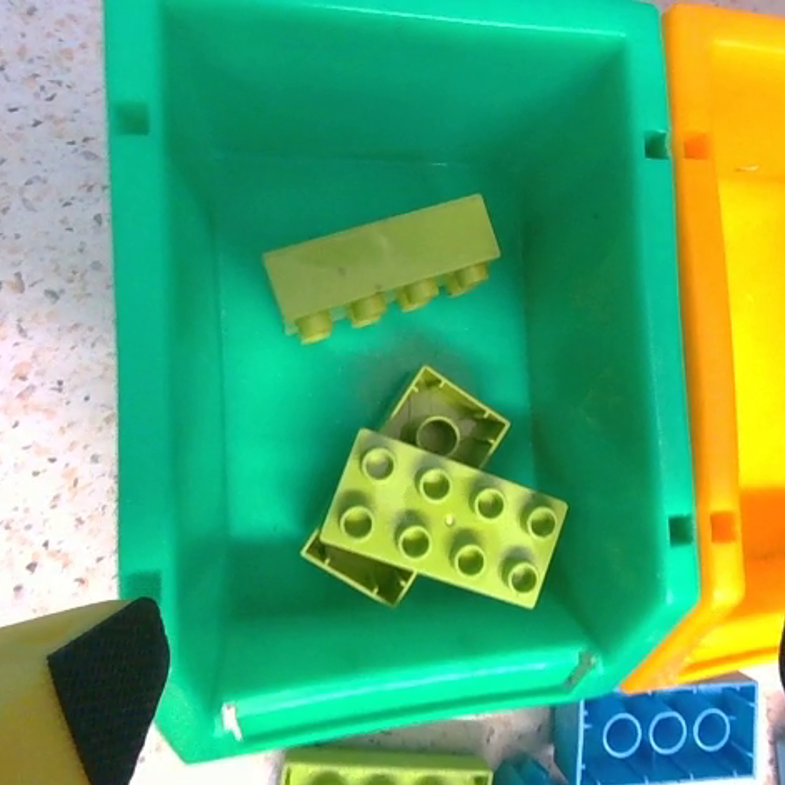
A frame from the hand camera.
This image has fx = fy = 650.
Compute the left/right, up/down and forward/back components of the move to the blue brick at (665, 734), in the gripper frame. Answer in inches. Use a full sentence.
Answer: Using the gripper's own axes, the move from the fingertips to the blue brick at (665, 734) is 2.4 inches to the right, 4.6 inches down and 2.7 inches forward.
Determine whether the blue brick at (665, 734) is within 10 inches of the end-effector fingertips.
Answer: yes
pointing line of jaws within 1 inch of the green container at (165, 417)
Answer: no
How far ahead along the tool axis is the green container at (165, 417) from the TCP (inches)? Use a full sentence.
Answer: Only counting the approach direction, the green container at (165, 417) is forward of the fingertip plane by 1.5 inches.
